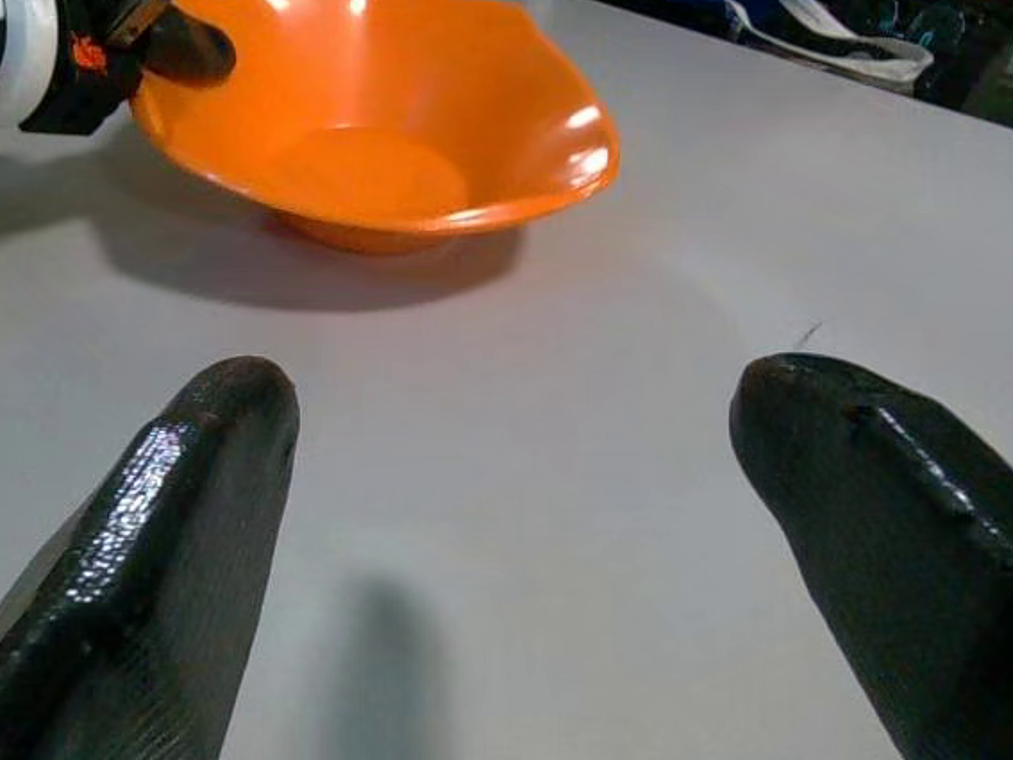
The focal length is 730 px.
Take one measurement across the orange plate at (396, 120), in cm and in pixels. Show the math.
Real size ≈ 18.3 cm
Edges: (137, 94), (619, 143)
Apparent size = √((619 − 137)² + (143 − 94)²) = 484 px
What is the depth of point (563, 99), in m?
0.321
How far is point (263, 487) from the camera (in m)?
0.086
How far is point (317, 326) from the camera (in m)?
0.247
